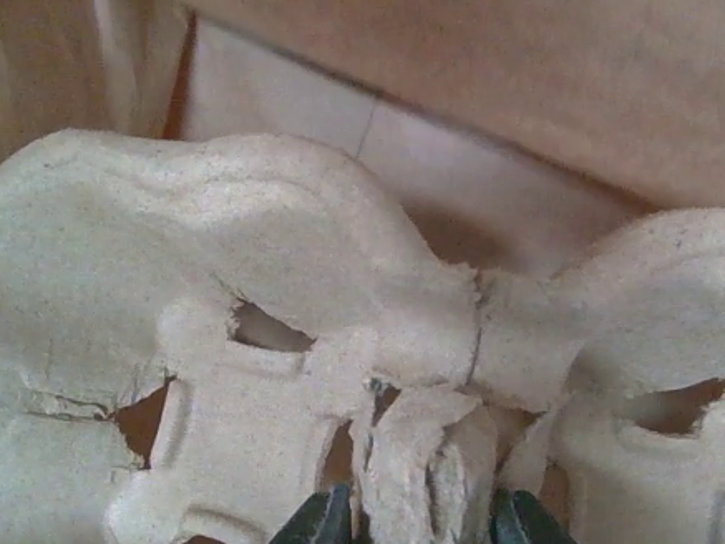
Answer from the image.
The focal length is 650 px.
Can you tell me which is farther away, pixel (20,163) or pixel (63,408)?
Pixel (63,408)

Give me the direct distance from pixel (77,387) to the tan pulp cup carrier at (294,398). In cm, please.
~4.4 centimetres

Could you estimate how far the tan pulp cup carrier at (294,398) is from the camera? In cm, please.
~13.0 centimetres

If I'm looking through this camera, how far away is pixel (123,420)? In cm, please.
~13.8 centimetres

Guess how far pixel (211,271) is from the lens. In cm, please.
~12.3 centimetres

